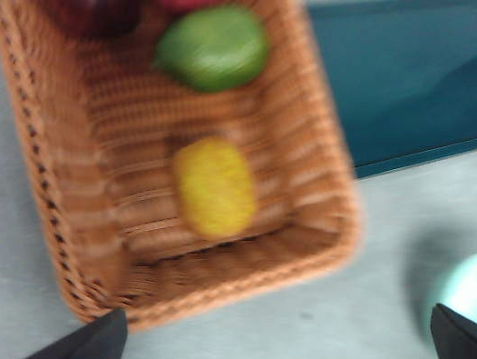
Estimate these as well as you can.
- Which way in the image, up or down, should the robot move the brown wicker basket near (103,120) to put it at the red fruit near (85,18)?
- up
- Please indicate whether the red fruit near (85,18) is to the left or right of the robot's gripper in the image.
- left
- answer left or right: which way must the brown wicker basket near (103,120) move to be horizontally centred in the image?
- right
